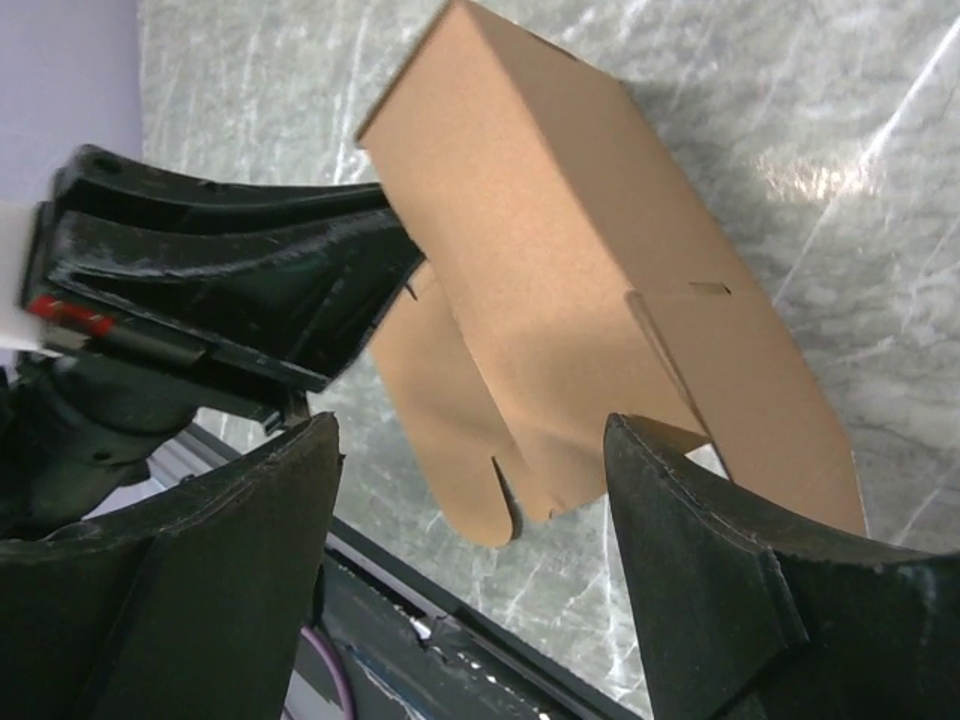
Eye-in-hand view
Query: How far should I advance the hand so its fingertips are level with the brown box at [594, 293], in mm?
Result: around 26 millimeters
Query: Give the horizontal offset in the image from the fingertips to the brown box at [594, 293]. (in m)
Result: right 0.031 meters
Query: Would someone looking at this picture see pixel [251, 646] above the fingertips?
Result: no
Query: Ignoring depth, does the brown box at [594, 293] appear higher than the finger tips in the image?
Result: yes
